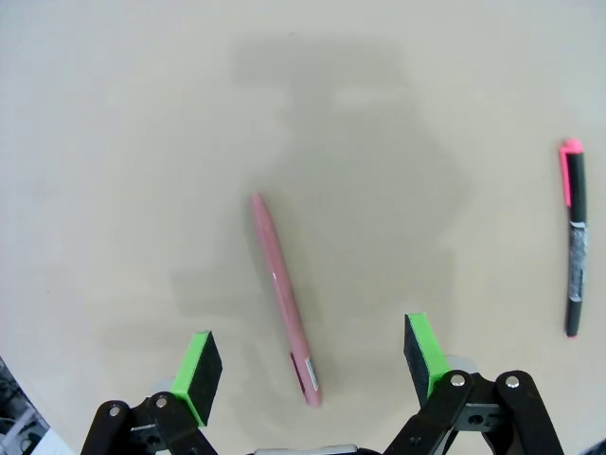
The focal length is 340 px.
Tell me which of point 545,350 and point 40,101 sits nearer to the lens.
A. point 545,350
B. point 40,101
B

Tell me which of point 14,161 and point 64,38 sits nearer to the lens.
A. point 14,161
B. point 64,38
B

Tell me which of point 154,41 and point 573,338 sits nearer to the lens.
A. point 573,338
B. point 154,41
B

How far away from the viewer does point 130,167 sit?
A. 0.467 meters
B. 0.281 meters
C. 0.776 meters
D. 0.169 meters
D

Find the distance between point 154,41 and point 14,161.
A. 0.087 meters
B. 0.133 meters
B

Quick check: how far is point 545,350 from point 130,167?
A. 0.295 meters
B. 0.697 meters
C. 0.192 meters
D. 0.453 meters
A

